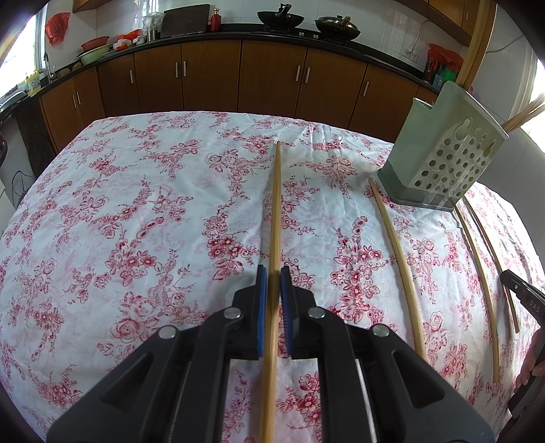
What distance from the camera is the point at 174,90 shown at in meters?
1.082

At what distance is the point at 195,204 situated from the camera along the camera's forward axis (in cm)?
16.1

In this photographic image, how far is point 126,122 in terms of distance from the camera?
0.251 metres

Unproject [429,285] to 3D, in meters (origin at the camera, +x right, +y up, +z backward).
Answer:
(0.137, -0.054, -0.138)

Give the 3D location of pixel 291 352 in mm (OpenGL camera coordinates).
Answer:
(7, -49, -68)

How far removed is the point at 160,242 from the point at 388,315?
17.0 cm

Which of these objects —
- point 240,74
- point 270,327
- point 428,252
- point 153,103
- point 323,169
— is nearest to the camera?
point 270,327

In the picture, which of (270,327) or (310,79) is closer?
(270,327)

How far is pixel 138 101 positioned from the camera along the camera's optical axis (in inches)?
43.68

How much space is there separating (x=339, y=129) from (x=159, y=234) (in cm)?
28.7

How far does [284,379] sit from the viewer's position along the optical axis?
9.1 centimetres

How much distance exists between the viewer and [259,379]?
0.296 ft

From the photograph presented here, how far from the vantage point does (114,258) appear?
0.394 feet

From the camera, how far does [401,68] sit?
48.17 inches

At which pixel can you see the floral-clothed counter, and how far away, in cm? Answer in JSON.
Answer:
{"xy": [136, 204], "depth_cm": 15.3}

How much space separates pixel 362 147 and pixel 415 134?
0.112m

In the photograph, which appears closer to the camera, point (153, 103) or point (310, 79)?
point (310, 79)

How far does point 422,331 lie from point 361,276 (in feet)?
0.233
